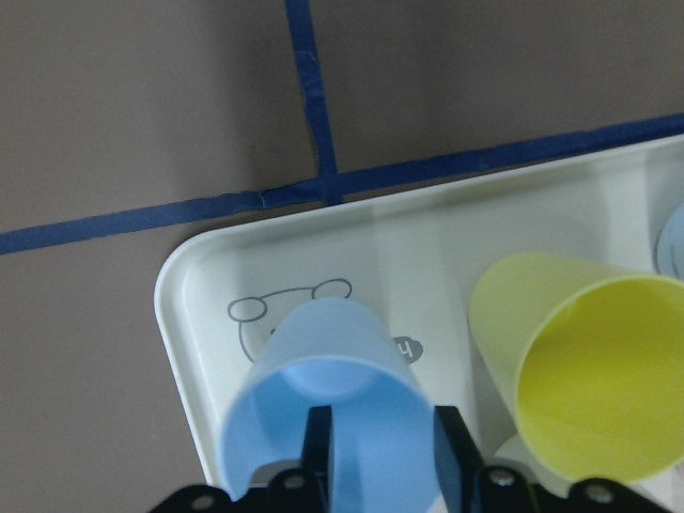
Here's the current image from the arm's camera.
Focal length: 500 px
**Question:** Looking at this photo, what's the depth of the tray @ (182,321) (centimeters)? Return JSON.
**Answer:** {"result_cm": 23.1}

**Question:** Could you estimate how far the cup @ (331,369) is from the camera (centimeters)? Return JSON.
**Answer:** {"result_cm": 23.6}

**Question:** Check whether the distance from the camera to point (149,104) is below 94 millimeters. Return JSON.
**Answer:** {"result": false}

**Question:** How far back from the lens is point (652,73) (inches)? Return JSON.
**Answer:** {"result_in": 8.8}

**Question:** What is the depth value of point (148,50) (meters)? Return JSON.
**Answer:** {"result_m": 0.209}

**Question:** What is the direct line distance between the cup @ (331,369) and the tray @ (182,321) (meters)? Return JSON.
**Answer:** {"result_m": 0.074}

